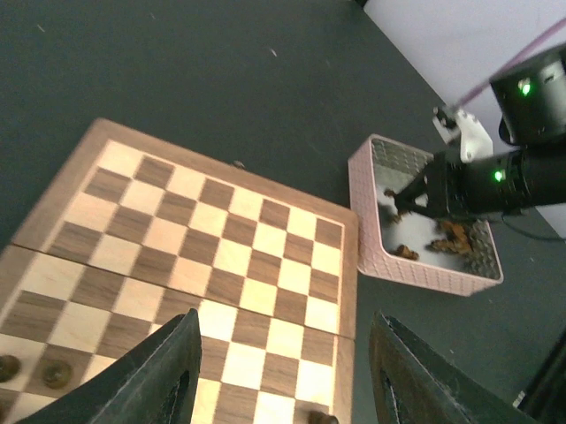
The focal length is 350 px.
am i left of the board at x=148, y=230
Answer yes or no. -> No.
am i left of the pink tray at x=384, y=163
Answer yes or no. -> Yes.
Going 14 centimeters along the direction the fingers point: short of the board at x=148, y=230 still? Answer yes or no. -> Yes.
